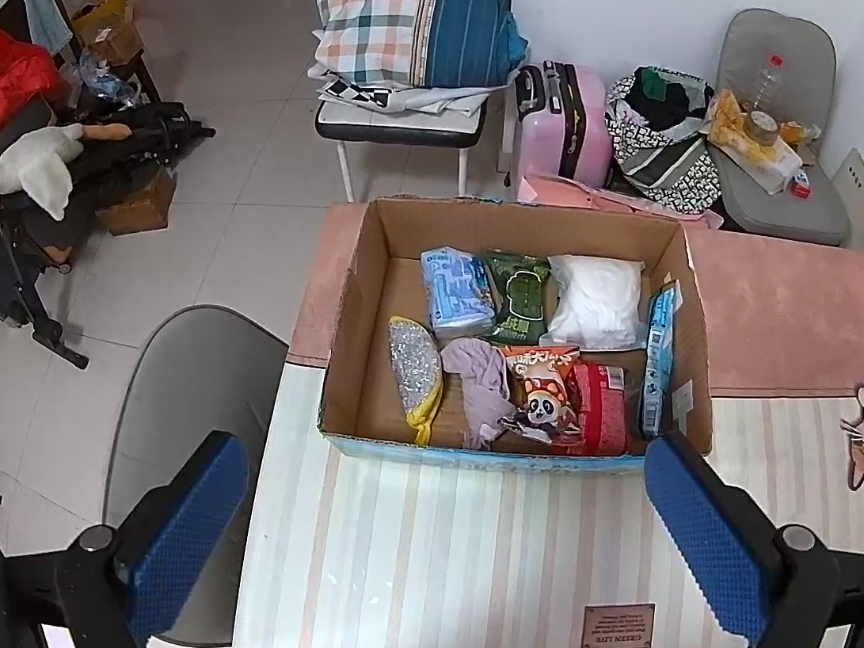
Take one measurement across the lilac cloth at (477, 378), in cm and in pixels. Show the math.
True size ≈ 10.0 cm
Edges: (466, 338), (493, 437)
Size in pixels = √((493 − 466)² + (437 − 338)²) = 103 px
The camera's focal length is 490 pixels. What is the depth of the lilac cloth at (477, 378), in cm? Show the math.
Depth = focal length × true size / size in pixels = 490 × 10.0 / 103 = 47.6 cm
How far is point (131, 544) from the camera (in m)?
0.067
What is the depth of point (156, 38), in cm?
247.0
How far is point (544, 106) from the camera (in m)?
1.083
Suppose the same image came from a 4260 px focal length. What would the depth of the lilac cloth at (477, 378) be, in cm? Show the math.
Depth = focal length × true size / size in pixels = 4260 × 10.0 / 103 = 413.6 cm
